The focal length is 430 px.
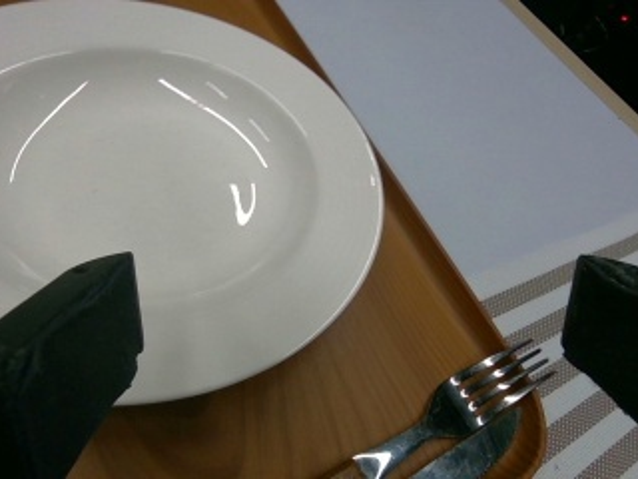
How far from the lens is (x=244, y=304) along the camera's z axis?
0.168 m

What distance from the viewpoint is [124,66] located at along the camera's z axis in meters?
0.222

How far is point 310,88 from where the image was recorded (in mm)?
240

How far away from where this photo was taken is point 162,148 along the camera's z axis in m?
0.227

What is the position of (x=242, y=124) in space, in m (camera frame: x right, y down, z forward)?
(-0.042, -0.063, 0.238)

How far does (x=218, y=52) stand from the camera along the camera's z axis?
0.769 feet

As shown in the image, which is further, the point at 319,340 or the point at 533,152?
the point at 533,152

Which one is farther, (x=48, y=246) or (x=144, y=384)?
(x=48, y=246)

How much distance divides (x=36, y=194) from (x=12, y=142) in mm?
30

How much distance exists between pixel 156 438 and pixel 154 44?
18.9 cm

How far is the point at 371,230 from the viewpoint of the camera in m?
0.191

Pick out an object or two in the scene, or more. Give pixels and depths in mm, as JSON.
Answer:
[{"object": "fork", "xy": [463, 406], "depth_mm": 193}, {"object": "knife", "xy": [473, 450], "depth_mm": 185}]

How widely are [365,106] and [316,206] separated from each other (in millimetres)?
137

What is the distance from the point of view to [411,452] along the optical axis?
0.588ft

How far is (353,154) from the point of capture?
22.1 cm

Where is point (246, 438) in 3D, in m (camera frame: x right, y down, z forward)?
(-0.028, 0.075, 0.163)

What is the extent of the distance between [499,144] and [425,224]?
0.138 metres

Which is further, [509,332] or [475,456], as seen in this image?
[509,332]
